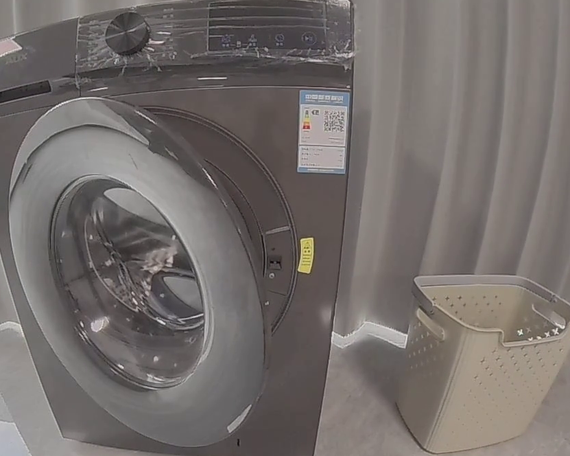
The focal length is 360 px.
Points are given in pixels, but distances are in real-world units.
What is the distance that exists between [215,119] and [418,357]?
64.5 cm

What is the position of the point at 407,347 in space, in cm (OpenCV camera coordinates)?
(29.6, 27.1, 79.9)

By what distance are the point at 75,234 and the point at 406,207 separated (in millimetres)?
933

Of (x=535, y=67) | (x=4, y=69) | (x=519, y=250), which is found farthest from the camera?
(x=519, y=250)

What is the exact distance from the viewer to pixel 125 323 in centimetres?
57.3

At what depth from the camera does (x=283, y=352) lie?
22.54 inches

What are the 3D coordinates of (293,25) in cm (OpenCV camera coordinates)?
(1.5, -26.2, 44.7)

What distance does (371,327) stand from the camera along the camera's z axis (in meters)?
1.214

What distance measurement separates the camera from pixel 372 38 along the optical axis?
933mm

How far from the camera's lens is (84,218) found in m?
0.521

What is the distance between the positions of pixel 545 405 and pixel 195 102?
3.844 feet

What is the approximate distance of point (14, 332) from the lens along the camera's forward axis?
3.560 ft

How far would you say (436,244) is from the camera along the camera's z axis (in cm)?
111.2

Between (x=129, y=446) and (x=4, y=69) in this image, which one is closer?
(x=4, y=69)

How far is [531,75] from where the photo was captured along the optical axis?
3.256 feet

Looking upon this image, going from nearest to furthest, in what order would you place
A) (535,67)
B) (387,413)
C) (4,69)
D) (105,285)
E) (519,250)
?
(4,69), (105,285), (387,413), (535,67), (519,250)

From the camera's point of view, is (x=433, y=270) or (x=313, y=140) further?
(x=433, y=270)

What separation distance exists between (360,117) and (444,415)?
0.776 m

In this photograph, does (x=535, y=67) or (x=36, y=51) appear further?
(x=535, y=67)

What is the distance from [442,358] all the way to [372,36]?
818 millimetres

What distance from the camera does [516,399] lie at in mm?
671

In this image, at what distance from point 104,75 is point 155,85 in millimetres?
74

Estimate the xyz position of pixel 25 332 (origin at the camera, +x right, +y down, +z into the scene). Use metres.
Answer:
(-0.498, 0.181, 0.555)
